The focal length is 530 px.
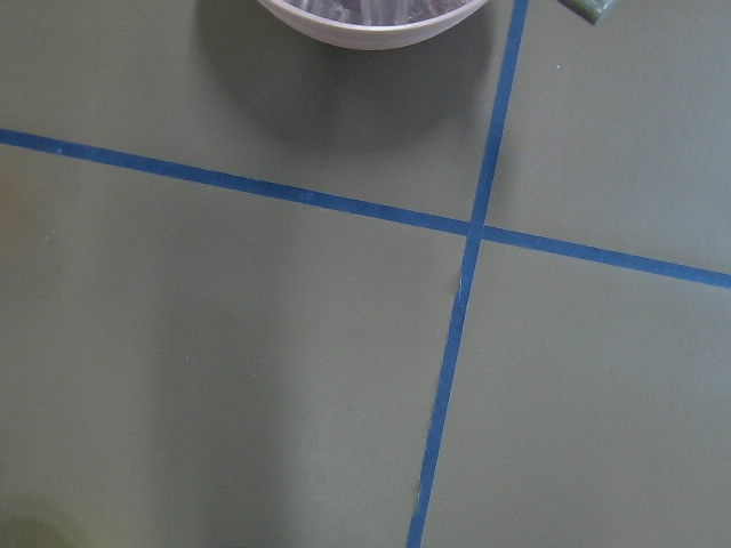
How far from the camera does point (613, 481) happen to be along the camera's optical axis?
38.1 centimetres

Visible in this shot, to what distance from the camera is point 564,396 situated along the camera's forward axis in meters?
0.378

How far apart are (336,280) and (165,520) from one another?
20.2 cm

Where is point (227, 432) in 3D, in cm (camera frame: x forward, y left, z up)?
(36.4, 9.6, -11.0)

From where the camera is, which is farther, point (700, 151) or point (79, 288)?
point (700, 151)

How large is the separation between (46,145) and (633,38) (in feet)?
1.364

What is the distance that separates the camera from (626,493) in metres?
0.382

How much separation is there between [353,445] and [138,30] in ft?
1.052

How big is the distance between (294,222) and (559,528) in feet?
0.948

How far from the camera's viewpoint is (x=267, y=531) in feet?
1.203

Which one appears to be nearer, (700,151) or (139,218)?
(139,218)

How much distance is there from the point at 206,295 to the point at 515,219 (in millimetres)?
222

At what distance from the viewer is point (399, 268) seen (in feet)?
1.213

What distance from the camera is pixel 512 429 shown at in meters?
0.376

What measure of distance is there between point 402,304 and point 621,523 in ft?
0.743

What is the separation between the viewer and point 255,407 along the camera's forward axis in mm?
365

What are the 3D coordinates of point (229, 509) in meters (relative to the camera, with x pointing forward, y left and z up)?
(0.365, 0.095, -0.164)

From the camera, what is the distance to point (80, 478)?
0.358 meters

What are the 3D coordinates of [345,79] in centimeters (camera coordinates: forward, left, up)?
(36.5, 1.5, 13.4)

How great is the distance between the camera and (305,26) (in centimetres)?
29.3
